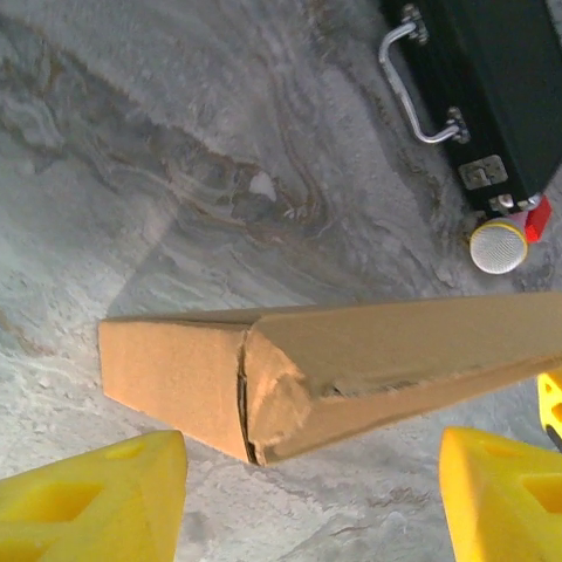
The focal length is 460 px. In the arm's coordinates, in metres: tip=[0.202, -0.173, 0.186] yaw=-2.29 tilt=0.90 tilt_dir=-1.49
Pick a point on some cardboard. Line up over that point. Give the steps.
Cardboard: at (266, 385)
Spot straight below the gripper: (77, 394)
Gap right in the image ~ 0.009 m
Gap up in the image ~ 0.012 m
Image right, in the arm's axes = (cos(yaw), sin(yaw)) = (cos(-2.29), sin(-2.29)) = (-0.659, -0.752)
Image up, in the arm's axes = (-sin(yaw), cos(yaw)) = (0.752, -0.659)
Move = gap right * image right + gap up * image up = 0.009 * (-0.659, -0.752) + 0.012 * (0.752, -0.659) = (0.003, -0.015) m
Goal = tip + move = (0.202, -0.173) + (0.003, -0.015) = (0.205, -0.188) m
Length of the move = sqrt(0.003**2 + (-0.015)**2) = 0.015 m
Lined up before the move (within 0.02 m)? 0.015 < 0.02, so yes
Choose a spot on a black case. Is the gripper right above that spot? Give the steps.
Black case: at (492, 63)
Spot straight below the gripper: (77, 394)
Gap right in the image ~ 0.296 m
Gap up in the image ~ 0.266 m
Image right, in the arm's axes = (cos(yaw), sin(yaw)) = (cos(-2.29), sin(-2.29)) = (-0.659, -0.752)
Image up, in the arm's axes = (-sin(yaw), cos(yaw)) = (0.752, -0.659)
Move = gap right * image right + gap up * image up = 0.296 * (-0.659, -0.752) + 0.266 * (0.752, -0.659) = (0.005, -0.398) m
Goal = tip + move = (0.202, -0.173) + (0.005, -0.398) = (0.207, -0.571) m
Length of the move = sqrt(0.005**2 + (-0.398)**2) = 0.398 m
Lined up (within 0.02 m)? 0.398 >= 0.02, so no
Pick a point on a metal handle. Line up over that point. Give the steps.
Metal handle: at (411, 28)
Spot straight below the gripper: (77, 394)
Gap right in the image ~ 0.233 m
Gap up in the image ~ 0.291 m
Image right, in the arm's axes = (cos(yaw), sin(yaw)) = (cos(-2.29), sin(-2.29)) = (-0.659, -0.752)
Image up, in the arm's axes = (-sin(yaw), cos(yaw)) = (0.752, -0.659)
Move = gap right * image right + gap up * image up = 0.233 * (-0.659, -0.752) + 0.291 * (0.752, -0.659) = (0.065, -0.367) m
Goal = tip + move = (0.202, -0.173) + (0.065, -0.367) = (0.267, -0.540) m
Length of the move = sqrt(0.065**2 + (-0.367)**2) = 0.373 m
Lined up before the move (within 0.02 m)? 0.373 >= 0.02, so no
